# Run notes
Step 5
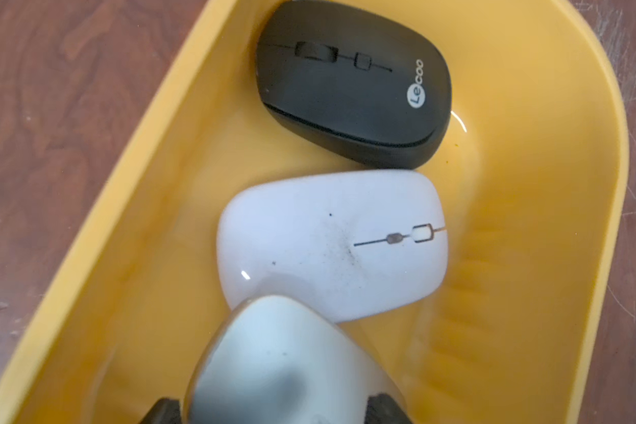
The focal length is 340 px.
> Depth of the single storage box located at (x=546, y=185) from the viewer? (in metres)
0.160 m
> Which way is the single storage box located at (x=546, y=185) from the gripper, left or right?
right
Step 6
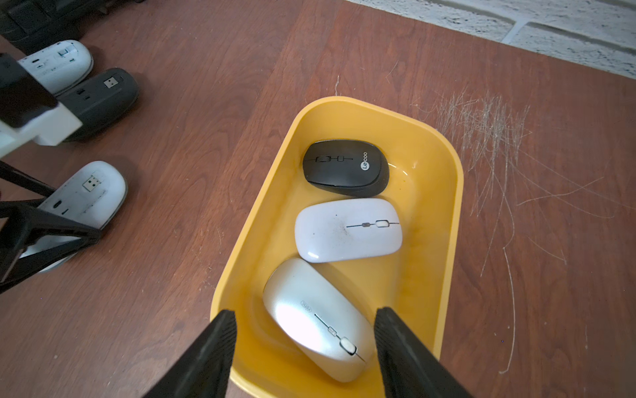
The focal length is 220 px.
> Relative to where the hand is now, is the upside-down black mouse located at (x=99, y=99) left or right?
left
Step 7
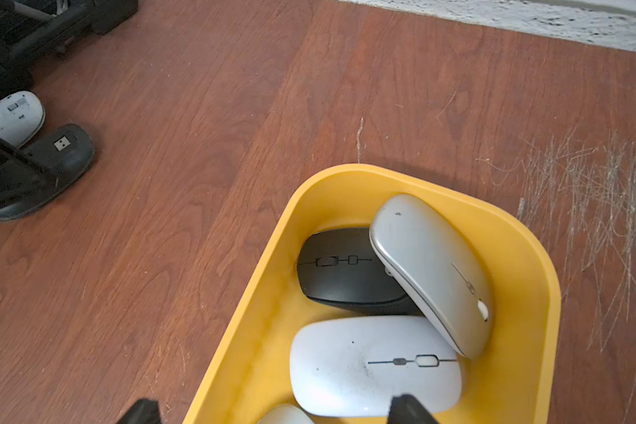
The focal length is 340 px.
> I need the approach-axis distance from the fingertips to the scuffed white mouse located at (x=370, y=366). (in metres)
0.097 m
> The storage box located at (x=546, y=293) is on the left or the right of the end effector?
right
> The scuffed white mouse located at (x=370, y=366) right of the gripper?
yes
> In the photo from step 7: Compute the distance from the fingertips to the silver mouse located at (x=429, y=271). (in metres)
0.150 m
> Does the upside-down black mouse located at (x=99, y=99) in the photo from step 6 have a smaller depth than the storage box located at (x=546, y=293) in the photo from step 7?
no
